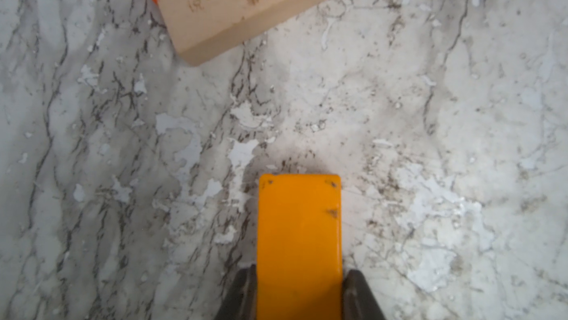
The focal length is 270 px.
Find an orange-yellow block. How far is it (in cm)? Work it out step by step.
Pixel: (294, 311)
Opposite edges: (257, 269), (341, 270)
Apparent span = sqrt((341 - 257)^2 + (270 - 269)^2) = 84 px
True span ≈ 2.6 cm
Depth = focal length * true span / apparent span = 270 * 2.6 / 84 = 8.4 cm
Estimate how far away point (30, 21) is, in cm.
13.2
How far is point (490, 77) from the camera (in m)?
0.109
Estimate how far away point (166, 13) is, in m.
0.110
